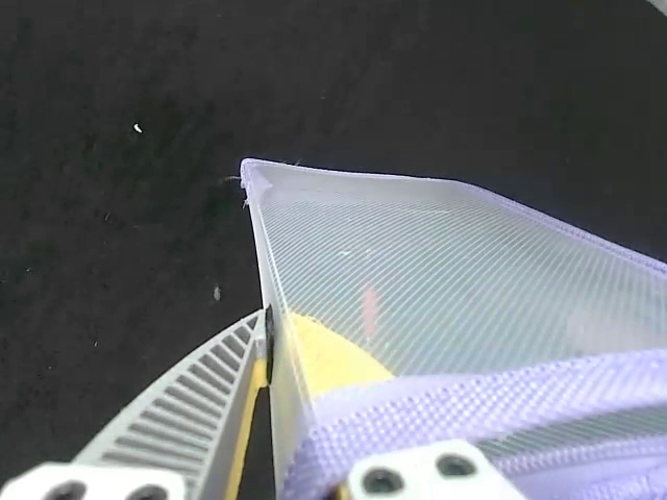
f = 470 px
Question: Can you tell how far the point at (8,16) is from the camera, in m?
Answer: 0.251

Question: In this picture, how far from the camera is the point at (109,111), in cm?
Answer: 26.2

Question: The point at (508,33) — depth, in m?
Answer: 0.287

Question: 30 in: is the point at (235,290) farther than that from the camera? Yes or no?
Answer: no

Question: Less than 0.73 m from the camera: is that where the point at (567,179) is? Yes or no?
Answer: yes

